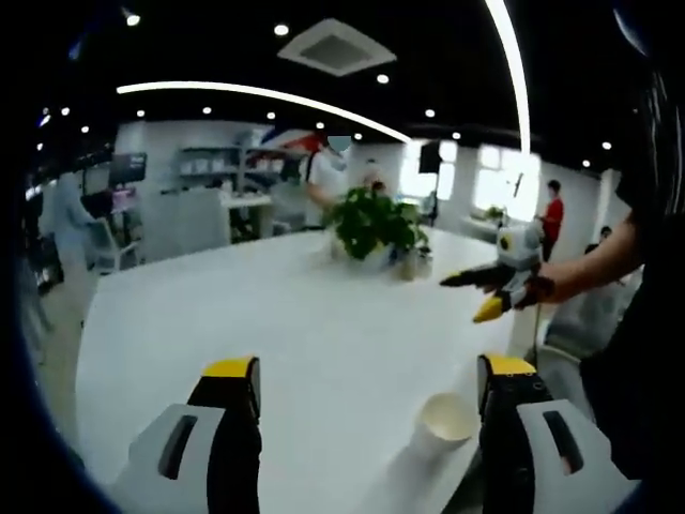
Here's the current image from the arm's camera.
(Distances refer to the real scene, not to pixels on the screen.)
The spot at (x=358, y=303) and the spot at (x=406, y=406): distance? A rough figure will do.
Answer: ~355mm
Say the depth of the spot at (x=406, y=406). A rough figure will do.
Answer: ~324mm
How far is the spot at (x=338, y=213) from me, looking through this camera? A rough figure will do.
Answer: ~817mm
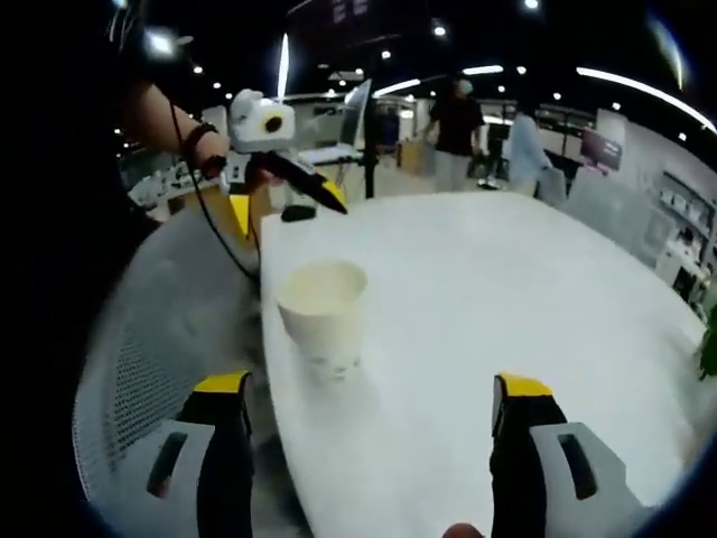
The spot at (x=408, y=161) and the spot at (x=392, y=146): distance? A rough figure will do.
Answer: ~871mm
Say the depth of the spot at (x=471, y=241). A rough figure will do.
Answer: ~488mm
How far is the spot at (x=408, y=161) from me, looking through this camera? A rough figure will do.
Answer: ~4861mm
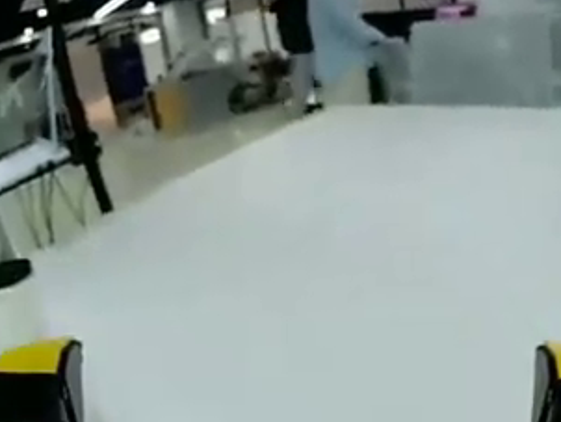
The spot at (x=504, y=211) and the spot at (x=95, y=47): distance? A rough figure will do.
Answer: ~6160mm
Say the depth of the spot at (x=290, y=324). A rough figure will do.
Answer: ~370mm
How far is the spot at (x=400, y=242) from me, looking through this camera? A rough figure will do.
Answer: ~458mm
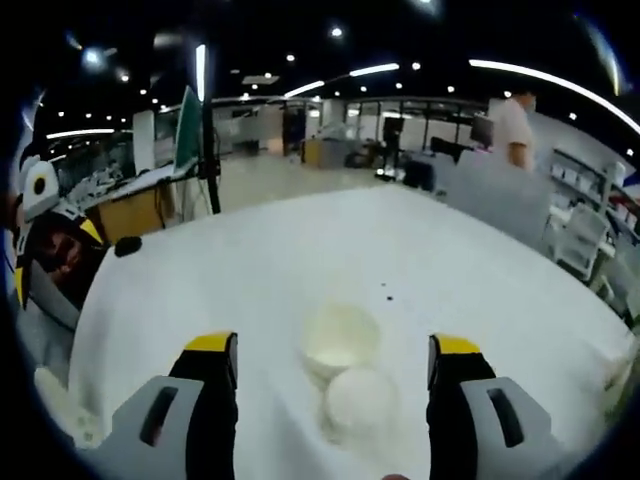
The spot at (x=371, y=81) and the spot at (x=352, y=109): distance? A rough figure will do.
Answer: ~1227mm
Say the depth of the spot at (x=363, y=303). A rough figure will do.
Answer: ~303mm
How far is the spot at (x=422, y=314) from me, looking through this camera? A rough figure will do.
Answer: ~281mm
